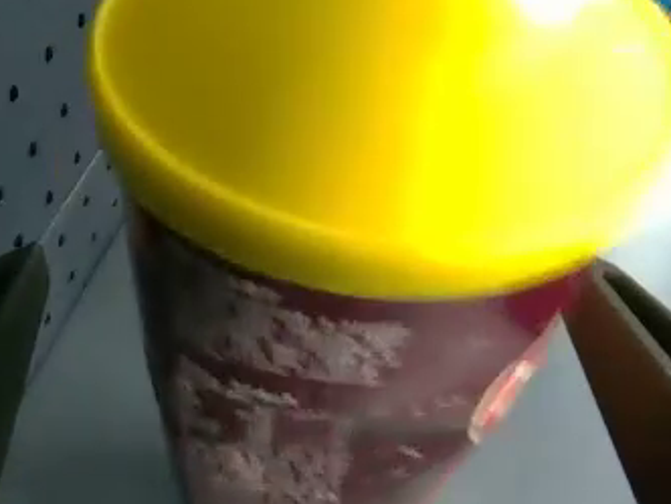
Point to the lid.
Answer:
(391, 86)

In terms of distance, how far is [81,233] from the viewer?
285 millimetres

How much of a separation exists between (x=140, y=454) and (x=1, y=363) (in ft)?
0.534

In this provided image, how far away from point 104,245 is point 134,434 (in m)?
0.101

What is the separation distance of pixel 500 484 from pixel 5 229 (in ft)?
0.674

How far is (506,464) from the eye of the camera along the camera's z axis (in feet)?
0.846

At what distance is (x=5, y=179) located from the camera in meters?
0.222

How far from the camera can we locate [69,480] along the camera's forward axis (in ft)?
0.767

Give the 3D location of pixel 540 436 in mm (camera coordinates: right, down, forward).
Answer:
(80, 73, 267)

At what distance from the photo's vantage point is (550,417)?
0.897ft

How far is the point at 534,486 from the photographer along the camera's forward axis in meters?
0.253

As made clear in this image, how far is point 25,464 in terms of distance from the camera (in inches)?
9.28

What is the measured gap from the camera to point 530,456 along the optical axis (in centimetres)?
26.1

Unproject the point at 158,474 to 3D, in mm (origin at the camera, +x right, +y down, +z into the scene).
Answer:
(-67, 85, 240)
